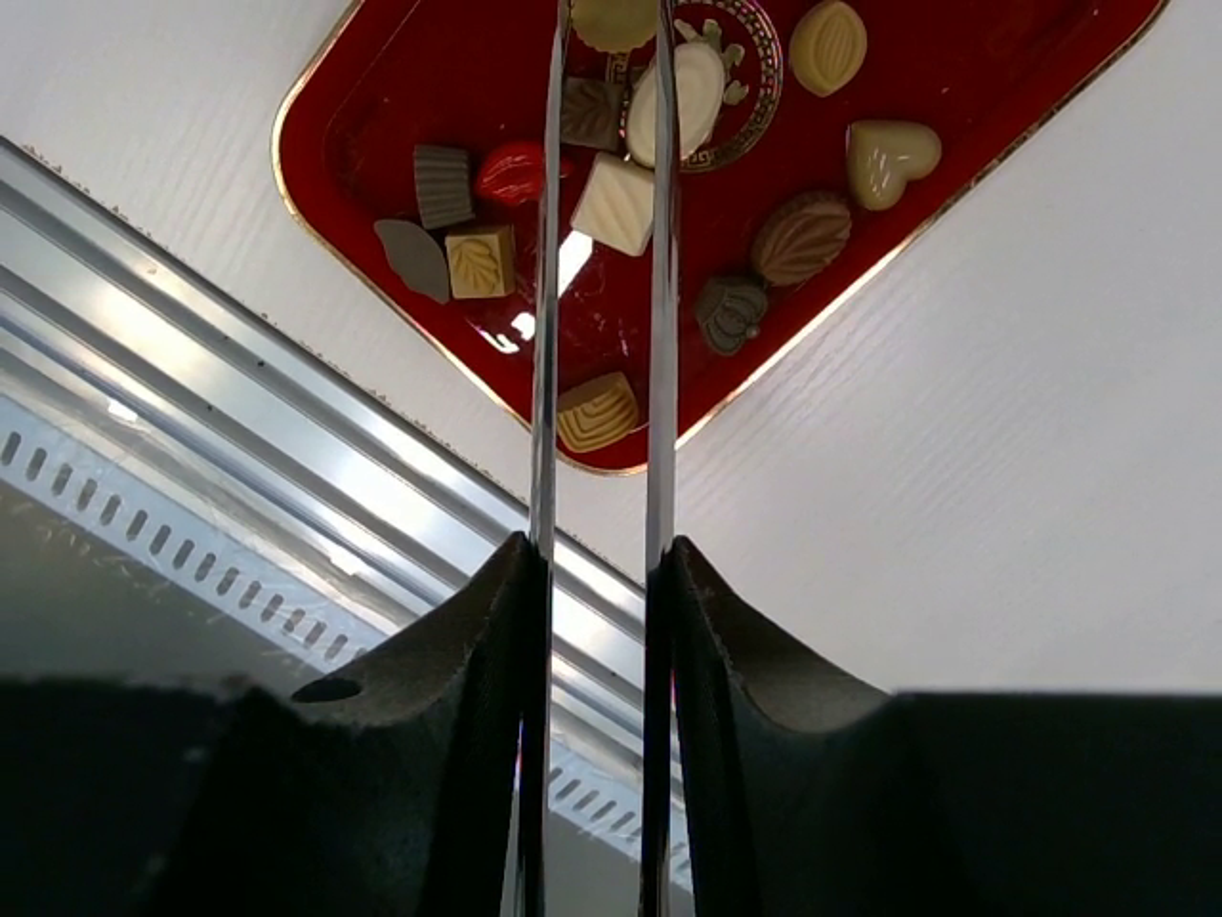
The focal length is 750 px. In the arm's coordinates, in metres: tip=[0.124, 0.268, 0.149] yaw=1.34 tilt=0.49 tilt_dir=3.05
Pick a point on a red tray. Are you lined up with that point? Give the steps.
Red tray: at (413, 71)
Going straight down, the gripper lands at: (632, 373)
Gap right in the picture ≈ -0.071 m
Gap up in the picture ≈ 0.096 m
Picture right, in the arm's axes = (cos(yaw), sin(yaw)) = (cos(1.34), sin(1.34)) = (0.229, 0.973)
Picture up, in the arm's axes = (-sin(yaw), cos(yaw)) = (-0.973, 0.229)
Move = gap right · picture right + gap up · picture up = -0.071 · (0.229, 0.973) + 0.096 · (-0.973, 0.229) = (-0.110, -0.047) m
New position = tip + move = (0.124, 0.268) + (-0.110, -0.047) = (0.014, 0.221) m
Distance to move = √((-0.110)² + (-0.047)²) = 0.120 m
Lined up (within 0.02 m)? 0.120 ≥ 0.02, so no
